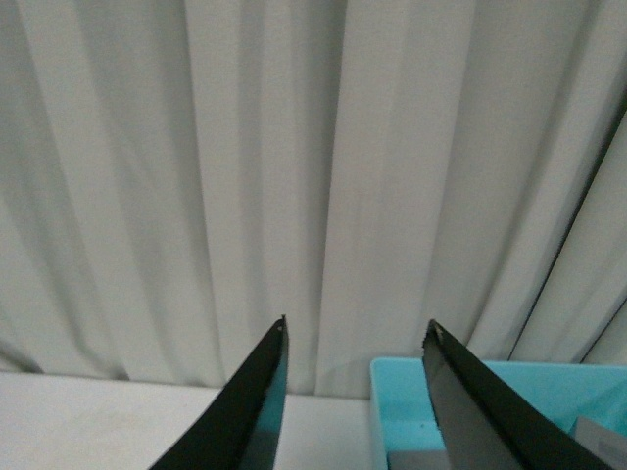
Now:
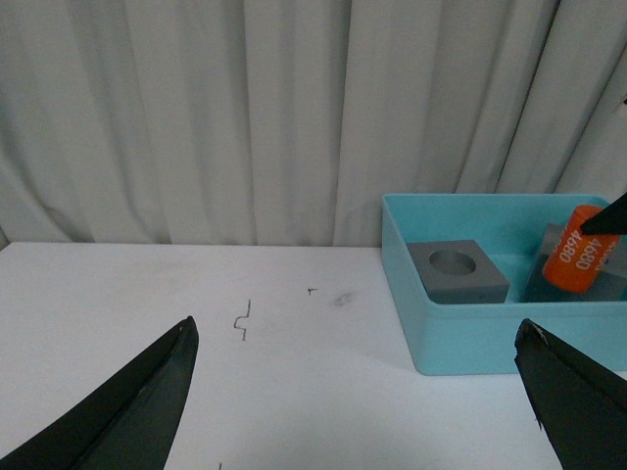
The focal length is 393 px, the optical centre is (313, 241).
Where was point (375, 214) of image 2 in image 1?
[364, 372]
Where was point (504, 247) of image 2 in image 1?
hidden
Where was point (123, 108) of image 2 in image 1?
[66, 252]
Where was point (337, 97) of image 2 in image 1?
[317, 254]
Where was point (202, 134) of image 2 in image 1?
[156, 285]
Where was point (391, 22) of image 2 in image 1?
[382, 185]
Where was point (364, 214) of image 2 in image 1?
[351, 371]
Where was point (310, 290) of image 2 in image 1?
out of view
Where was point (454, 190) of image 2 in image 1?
hidden
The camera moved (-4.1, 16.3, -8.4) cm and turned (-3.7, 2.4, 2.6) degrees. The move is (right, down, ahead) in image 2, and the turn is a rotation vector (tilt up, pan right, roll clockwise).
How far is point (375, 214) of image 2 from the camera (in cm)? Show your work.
Same point in image 1: (364, 372)
Lens distortion: small
Corrected for the turn = (364, 372) rotated by (3.7, -2.4, -2.6) degrees = (352, 342)
Shift in y = 342 − 214 = 128 px
Pixels from centre = 342 − 241 = 101 px
Depth = (focal length × move down − pixels from centre × move ahead) / shift = (393 × 16.3 − 101 × (-8.4)) / 128 = (6405.9 − (-848.4)) / 128 = 7254.3 / 128 = 56.7 cm
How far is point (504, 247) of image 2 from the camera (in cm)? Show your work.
Same point in image 1: hidden, so can't triangulate
Depth by eye ≈ 58.2 cm
